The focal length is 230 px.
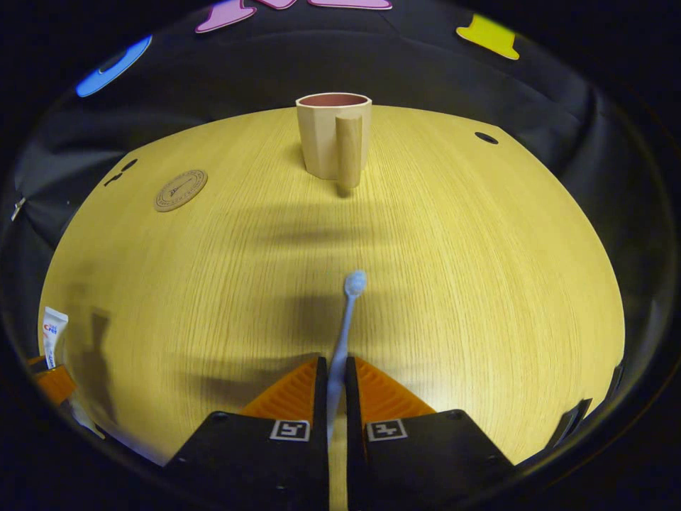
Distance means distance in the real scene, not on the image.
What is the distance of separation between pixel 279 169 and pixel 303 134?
82 millimetres

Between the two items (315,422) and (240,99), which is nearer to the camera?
(315,422)

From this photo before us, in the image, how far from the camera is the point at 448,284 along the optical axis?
186 millimetres

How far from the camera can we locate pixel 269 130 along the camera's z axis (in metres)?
0.358

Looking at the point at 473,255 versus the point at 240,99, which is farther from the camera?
the point at 240,99

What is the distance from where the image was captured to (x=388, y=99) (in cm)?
40.7

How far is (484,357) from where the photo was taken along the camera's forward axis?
148mm

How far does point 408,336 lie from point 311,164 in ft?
0.748

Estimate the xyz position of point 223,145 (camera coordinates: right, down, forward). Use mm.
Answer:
(-214, -234, 338)

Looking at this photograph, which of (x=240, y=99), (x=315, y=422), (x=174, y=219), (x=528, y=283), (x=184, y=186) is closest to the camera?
(x=315, y=422)

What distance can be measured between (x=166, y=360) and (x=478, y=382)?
0.909 ft

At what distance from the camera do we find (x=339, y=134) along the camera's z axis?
0.550 feet

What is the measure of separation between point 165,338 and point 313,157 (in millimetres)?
264

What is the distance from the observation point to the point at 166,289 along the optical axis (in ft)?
0.598

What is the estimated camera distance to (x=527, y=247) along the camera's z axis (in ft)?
0.688

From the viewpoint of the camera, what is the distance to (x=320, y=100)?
21.3cm

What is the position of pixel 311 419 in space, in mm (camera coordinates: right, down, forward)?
(-11, 78, 72)
